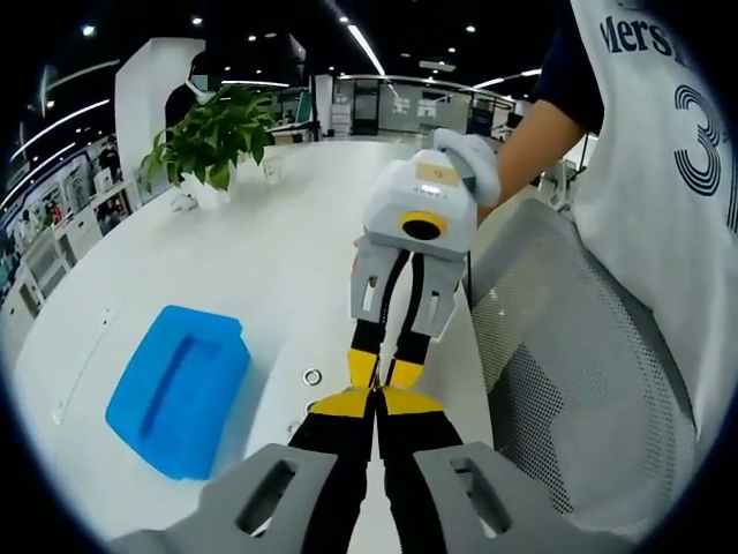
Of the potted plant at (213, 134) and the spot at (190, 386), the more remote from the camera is the potted plant at (213, 134).
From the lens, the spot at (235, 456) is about one hundred forty-seven millimetres away.
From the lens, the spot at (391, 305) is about three hundred ten millimetres away.
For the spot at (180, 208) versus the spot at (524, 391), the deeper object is the spot at (180, 208).
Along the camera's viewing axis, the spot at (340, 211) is five hundred twenty-nine millimetres out.
